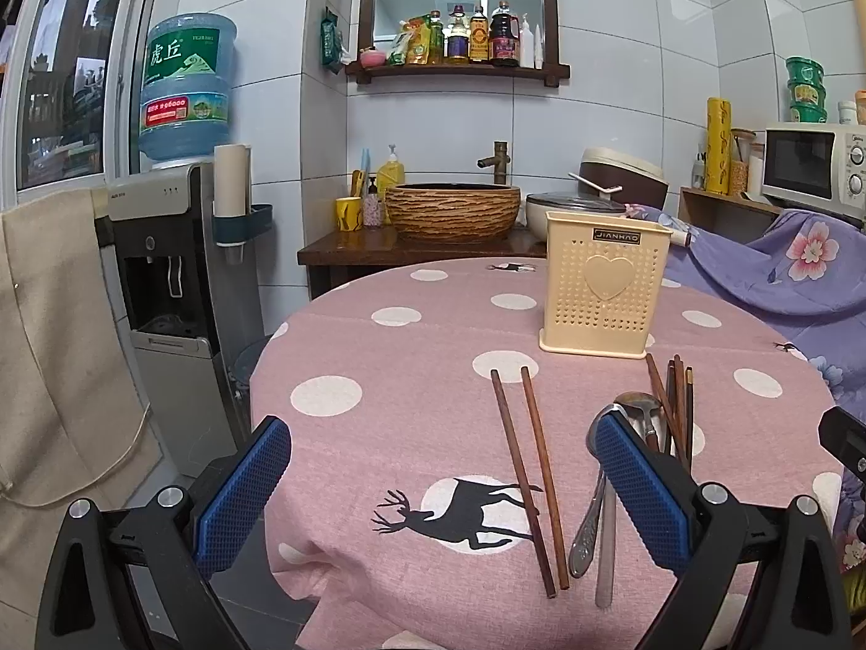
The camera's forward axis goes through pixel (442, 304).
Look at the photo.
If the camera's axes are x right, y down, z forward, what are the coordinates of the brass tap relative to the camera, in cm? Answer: (17.8, -48.4, 117.7)
